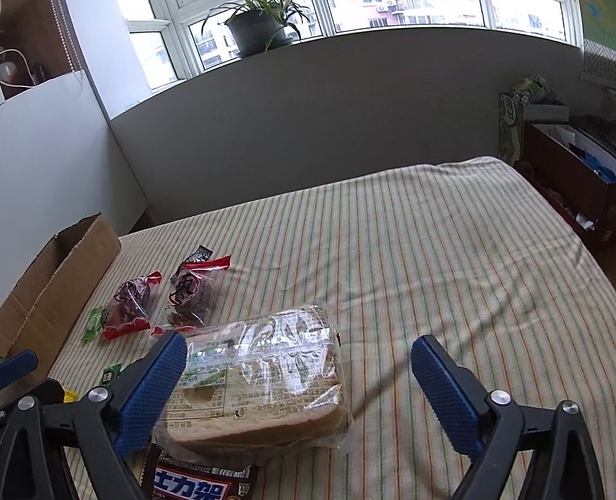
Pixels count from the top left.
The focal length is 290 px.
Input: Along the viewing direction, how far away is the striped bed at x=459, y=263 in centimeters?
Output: 20
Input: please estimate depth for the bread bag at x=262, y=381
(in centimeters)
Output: 13
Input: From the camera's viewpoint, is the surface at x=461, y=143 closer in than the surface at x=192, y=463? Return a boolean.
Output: False
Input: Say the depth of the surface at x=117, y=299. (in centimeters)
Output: 23
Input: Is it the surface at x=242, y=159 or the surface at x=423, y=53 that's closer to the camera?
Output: surface at x=423, y=53
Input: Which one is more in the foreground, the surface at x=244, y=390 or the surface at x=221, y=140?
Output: surface at x=244, y=390
